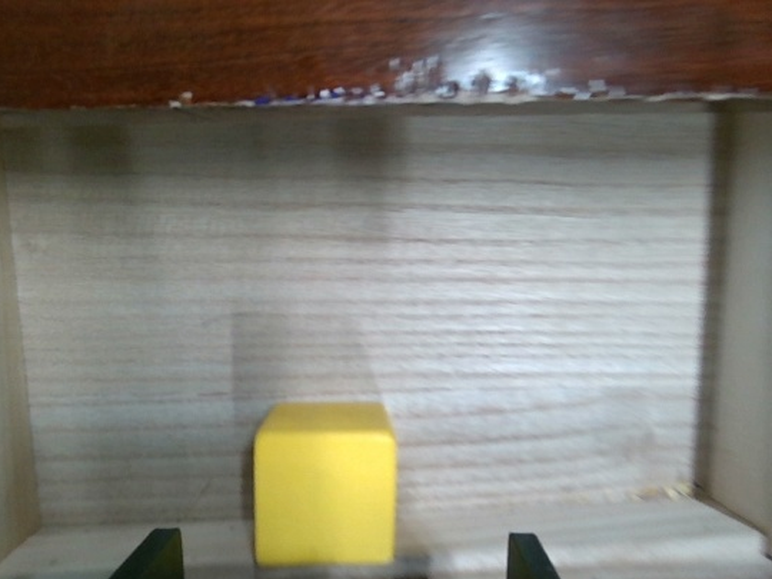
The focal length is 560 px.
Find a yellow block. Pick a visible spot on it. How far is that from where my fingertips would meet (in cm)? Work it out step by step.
Where the fingertips would meet: at (350, 546), depth ≈ 16.4 cm
Yellow block: at (323, 471), depth ≈ 19.4 cm
Ahead = object depth − fingertip depth = 19.4 − 16.4 = 3.0 cm
Right of the fingertips ≈ -1.1 cm
Down from the fingertips ≈ -1.6 cm
Straight-line distance = √(ahead² + right² + down²) = √(3.0² + (-1.1)² + (-1.6)²) = 3.6 cm
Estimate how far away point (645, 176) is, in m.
0.24
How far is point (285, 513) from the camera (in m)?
0.19
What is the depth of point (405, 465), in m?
0.25
